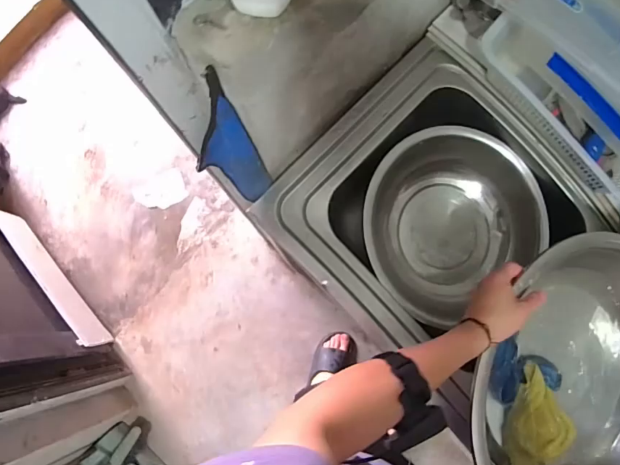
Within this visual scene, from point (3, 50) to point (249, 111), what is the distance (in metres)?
1.898

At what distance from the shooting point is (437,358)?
1.426ft

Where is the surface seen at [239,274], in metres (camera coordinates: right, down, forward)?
(-0.225, 0.133, 1.419)

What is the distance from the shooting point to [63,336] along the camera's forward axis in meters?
1.178

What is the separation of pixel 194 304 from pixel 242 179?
865 mm

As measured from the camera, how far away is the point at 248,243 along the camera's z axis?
57.51 inches

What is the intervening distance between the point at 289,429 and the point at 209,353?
3.646ft

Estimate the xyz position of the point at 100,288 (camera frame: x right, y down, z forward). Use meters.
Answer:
(-0.738, 0.196, 1.450)

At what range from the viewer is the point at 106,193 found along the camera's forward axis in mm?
1528

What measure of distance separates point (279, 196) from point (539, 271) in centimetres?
39.9

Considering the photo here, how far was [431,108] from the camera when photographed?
1.667 metres

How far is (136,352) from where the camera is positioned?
1383mm

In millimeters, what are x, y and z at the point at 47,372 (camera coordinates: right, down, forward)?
(-642, 349, 931)

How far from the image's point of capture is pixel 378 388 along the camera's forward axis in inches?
15.66

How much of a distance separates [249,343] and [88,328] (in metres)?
0.517

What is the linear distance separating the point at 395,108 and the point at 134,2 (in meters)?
0.491

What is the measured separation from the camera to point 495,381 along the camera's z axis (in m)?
0.599

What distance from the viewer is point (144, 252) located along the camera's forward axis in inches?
58.09
